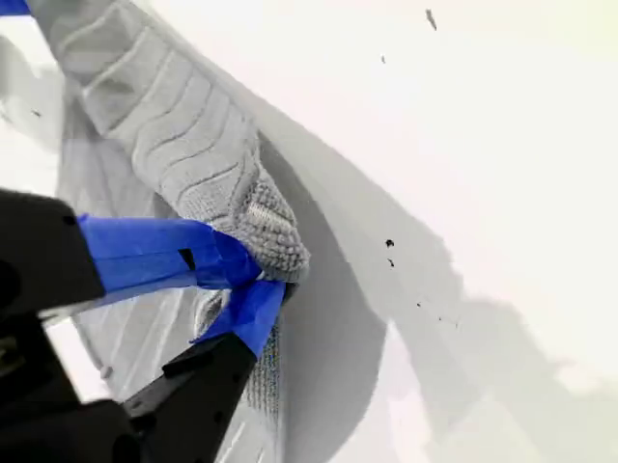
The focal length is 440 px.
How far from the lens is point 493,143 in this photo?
13.2cm

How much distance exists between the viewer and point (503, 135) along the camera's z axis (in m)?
0.130

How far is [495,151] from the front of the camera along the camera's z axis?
13.2cm
